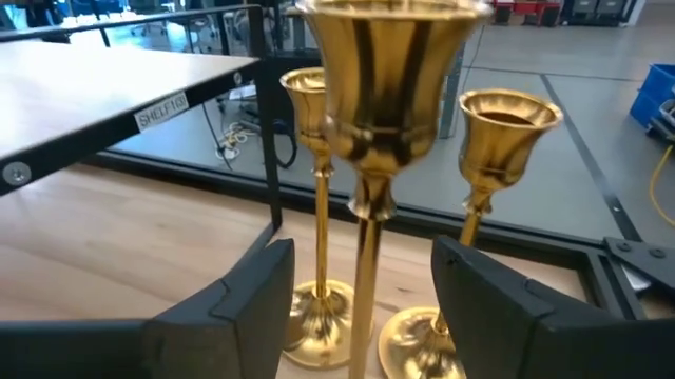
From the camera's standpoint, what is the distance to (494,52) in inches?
188.97

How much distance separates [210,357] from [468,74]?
442.9 centimetres

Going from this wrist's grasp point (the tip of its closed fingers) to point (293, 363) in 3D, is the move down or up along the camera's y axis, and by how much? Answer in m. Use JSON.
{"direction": "down", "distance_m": 0.085}

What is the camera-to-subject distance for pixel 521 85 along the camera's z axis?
11.680 ft

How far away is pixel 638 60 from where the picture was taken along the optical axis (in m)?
4.216

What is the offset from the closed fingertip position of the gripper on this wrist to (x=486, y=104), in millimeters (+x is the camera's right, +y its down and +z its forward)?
(46, -50, 17)

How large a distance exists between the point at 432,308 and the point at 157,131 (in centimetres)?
292.4

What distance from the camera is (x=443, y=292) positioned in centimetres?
9.7

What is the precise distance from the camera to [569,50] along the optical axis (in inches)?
188.95

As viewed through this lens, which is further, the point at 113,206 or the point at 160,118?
the point at 113,206

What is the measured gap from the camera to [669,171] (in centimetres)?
207.4

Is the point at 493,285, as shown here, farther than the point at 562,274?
No

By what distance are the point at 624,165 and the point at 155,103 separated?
9.016ft

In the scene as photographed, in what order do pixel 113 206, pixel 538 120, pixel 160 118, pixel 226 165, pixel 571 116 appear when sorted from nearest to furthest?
pixel 538 120 → pixel 160 118 → pixel 113 206 → pixel 226 165 → pixel 571 116

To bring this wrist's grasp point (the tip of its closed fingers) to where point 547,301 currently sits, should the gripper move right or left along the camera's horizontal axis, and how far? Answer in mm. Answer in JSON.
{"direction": "right", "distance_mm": 30}

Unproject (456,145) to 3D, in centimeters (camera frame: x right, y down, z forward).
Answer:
(84.9, -31.7, 240.5)

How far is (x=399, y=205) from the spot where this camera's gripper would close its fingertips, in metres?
0.208

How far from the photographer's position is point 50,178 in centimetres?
39.3

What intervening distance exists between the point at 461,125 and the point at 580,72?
7.771 ft

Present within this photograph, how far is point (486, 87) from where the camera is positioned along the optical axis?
3.496 metres

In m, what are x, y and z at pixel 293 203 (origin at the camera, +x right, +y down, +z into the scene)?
(-0.041, 0.013, 0.338)

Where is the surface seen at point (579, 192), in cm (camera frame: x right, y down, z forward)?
(136.1, 0.7, 189.5)

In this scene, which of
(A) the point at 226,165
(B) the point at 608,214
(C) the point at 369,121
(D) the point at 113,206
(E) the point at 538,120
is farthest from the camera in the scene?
(A) the point at 226,165

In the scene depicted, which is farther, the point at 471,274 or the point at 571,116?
the point at 571,116

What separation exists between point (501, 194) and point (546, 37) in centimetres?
497.1

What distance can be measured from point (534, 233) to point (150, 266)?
1.028ft

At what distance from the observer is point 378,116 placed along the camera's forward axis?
0.207ft
